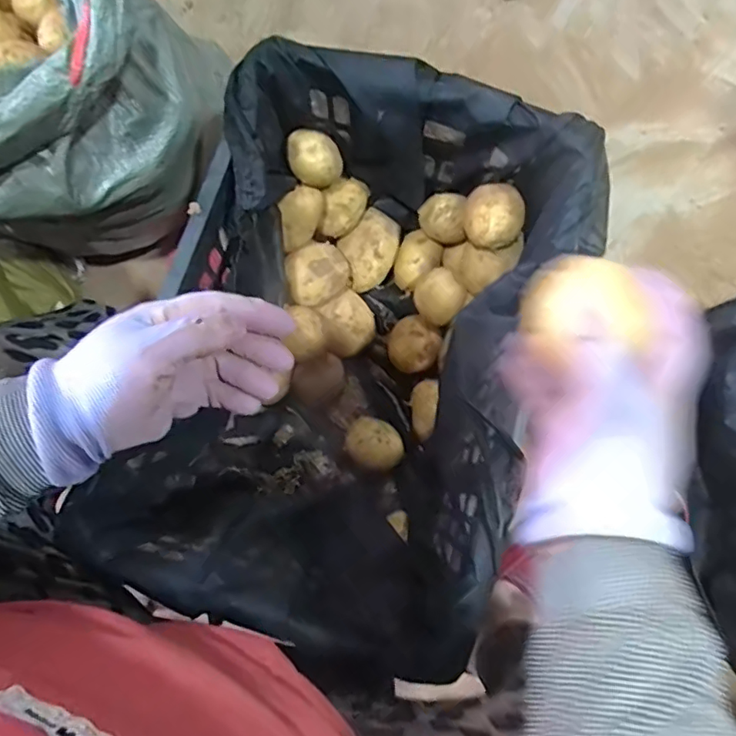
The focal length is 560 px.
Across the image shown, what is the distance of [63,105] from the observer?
46.0 centimetres

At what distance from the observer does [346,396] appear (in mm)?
733

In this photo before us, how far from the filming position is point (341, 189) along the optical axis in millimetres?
671

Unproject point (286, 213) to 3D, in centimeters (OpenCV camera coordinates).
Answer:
(-9.2, -17.2, 62.1)

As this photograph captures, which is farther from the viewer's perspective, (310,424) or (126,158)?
(310,424)

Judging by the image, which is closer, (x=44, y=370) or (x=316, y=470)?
(x=44, y=370)

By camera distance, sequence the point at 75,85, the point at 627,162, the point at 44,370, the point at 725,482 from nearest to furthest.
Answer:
the point at 44,370 < the point at 75,85 < the point at 725,482 < the point at 627,162

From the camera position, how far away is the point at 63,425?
0.309 meters

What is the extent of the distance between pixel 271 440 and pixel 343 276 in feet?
0.772

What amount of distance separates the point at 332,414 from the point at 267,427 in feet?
0.286

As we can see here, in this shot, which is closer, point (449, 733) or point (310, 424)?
point (449, 733)

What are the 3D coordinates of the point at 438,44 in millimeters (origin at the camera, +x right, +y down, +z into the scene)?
(107, -493, 847)

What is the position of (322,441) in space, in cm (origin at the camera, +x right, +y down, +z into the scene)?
(-6.0, 9.7, 73.3)

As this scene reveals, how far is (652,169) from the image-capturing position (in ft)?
2.633

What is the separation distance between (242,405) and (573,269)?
0.737 feet

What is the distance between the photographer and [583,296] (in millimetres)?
308

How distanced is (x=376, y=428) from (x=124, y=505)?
30.2 centimetres

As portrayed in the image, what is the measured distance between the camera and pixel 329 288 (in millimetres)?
667

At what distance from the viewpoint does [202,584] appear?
1.434 ft

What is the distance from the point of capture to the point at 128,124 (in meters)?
0.544

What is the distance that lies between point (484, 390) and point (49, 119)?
42.8cm

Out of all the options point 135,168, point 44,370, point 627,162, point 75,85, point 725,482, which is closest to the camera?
point 44,370

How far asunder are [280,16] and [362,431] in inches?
26.30
